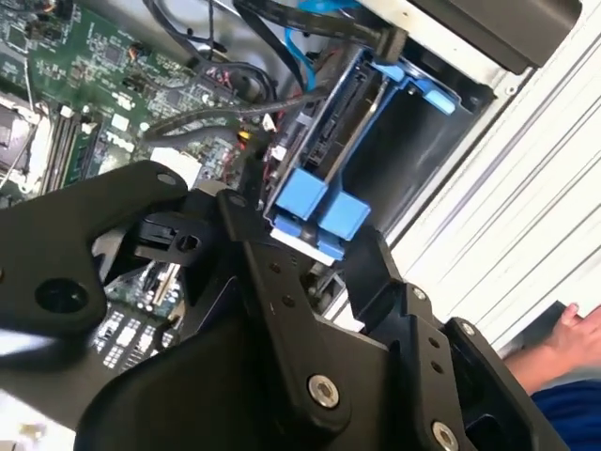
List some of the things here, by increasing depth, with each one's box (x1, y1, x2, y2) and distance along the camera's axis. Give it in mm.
- black cable: [233, 0, 407, 64], 155 mm
- black cable: [142, 86, 329, 146], 176 mm
- black cable: [132, 59, 202, 92], 321 mm
- black cable: [143, 0, 277, 101], 321 mm
- green circuit board: [0, 5, 239, 186], 323 mm
- green circuit board: [107, 268, 183, 319], 422 mm

